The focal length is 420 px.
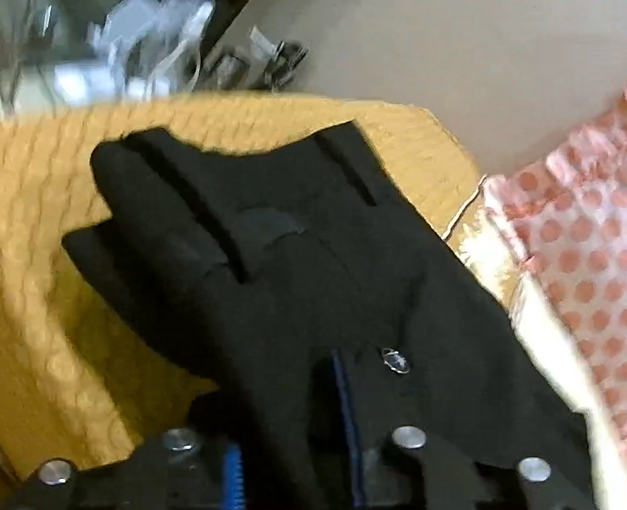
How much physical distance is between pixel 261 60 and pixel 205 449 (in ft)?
2.250

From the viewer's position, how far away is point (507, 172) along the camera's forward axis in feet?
1.901

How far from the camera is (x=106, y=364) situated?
10.3cm

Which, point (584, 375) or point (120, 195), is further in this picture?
point (584, 375)

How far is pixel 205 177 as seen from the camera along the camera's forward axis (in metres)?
0.119

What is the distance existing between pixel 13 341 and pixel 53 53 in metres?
0.627

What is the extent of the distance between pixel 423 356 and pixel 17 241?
159 millimetres

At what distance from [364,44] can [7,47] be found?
0.622 metres

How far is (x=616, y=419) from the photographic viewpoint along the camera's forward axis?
1.419ft

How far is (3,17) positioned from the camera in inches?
20.23

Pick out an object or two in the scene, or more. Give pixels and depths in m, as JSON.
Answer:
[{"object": "yellow knitted cloth", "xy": [26, 221], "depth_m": 0.107}]

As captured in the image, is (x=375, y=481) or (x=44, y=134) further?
(x=44, y=134)

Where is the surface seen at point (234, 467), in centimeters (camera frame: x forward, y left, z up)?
(7.5, 1.6, -4.3)

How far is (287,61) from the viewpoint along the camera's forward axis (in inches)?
25.57

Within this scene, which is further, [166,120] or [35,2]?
[35,2]

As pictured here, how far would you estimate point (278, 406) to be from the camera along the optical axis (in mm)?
96

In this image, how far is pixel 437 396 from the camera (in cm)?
16.3

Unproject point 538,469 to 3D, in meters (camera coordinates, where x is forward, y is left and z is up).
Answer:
(0.064, -0.044, -0.041)
